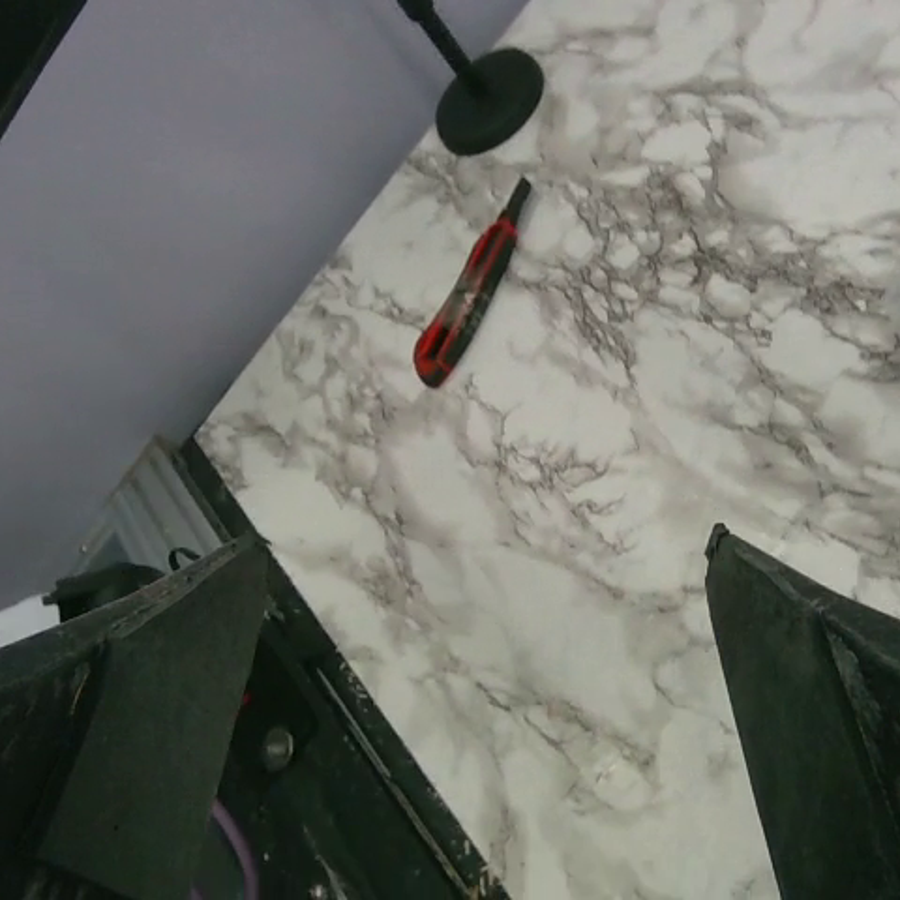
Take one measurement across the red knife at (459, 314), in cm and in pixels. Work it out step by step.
Actual size ≈ 17.8 cm
Opposite edges: (420, 380), (529, 198)
Apparent size = sqrt((529 - 420)^2 + (380 - 198)^2) = 212 px
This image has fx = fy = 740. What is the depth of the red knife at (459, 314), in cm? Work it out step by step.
Distance = focal length * actual size / apparent size = 740 * 17.8 / 212 = 62.1 cm
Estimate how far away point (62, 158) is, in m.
0.574
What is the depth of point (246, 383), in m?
0.715
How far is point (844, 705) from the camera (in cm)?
8.7
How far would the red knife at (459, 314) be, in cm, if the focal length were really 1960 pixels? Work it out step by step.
Distance = focal length * actual size / apparent size = 1960 * 17.8 / 212 = 164.6 cm
